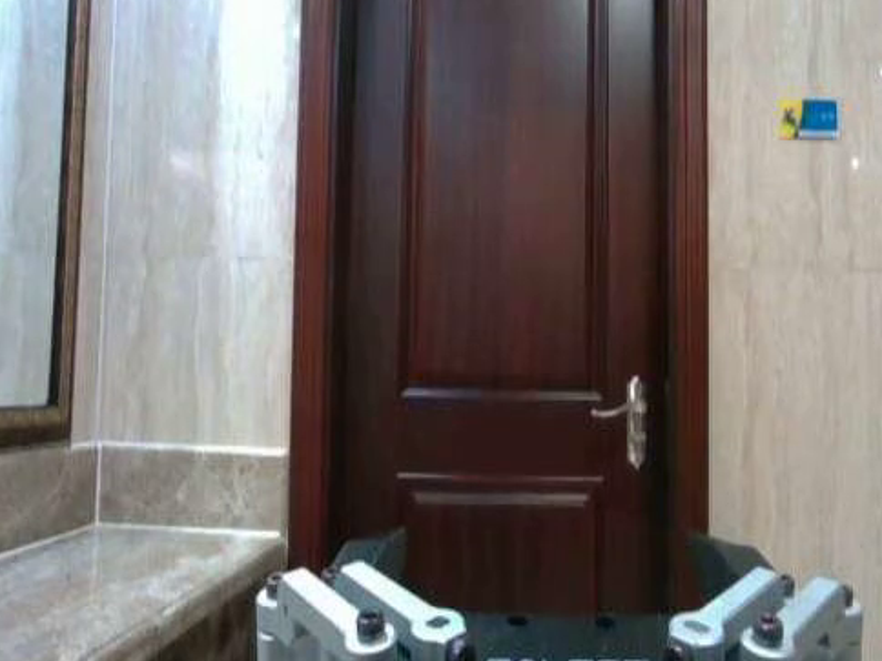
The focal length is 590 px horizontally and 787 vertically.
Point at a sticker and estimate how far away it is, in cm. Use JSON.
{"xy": [808, 117], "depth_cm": 121.3}
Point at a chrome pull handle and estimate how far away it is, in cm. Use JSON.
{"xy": [633, 408], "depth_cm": 124.4}
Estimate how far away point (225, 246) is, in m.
1.157
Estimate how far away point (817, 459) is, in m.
1.174
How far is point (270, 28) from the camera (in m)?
1.186
